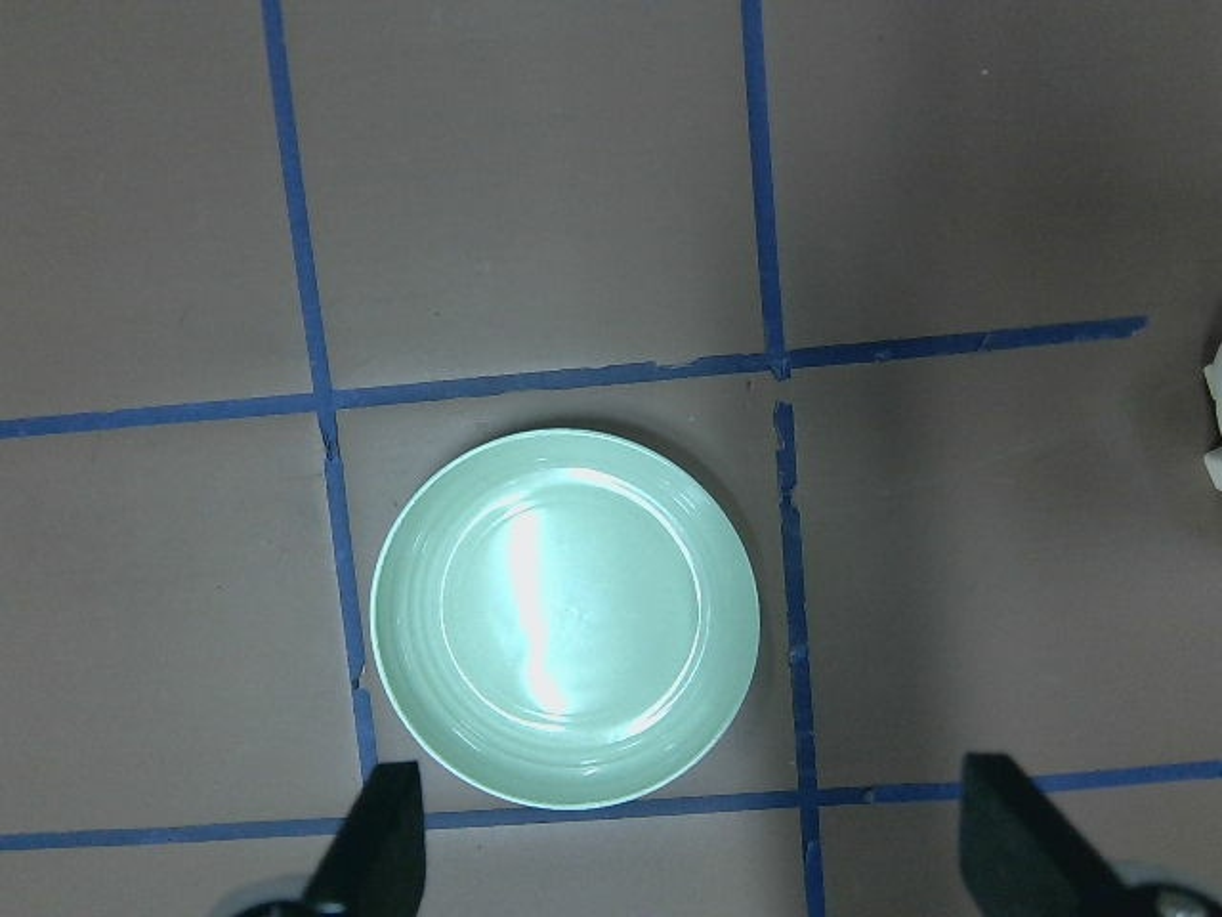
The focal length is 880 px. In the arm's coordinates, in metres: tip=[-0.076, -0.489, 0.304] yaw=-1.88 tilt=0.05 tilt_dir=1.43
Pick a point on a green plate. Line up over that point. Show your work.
Green plate: at (568, 618)
Going straight down, the gripper lands at: (670, 503)
Offset right in the picture ≈ -0.055 m
Offset up in the picture ≈ -0.064 m
Picture right, in the arm's axes = (cos(yaw), sin(yaw)) = (cos(-1.88), sin(-1.88)) = (-0.304, -0.953)
Picture up, in the arm's axes = (-sin(yaw), cos(yaw)) = (0.953, -0.304)
Move = offset right × picture right + offset up × picture up = -0.055 × (-0.304, -0.953) + (-0.064) × (0.953, -0.304) = (-0.044, 0.072) m
Goal = tip + move = (-0.076, -0.489) + (-0.044, 0.072) = (-0.120, -0.417) m
Distance to move = √((-0.044)² + 0.072²) = 0.084 m
Lined up before the move (within 0.02 m)? 0.084 ≥ 0.02, so no
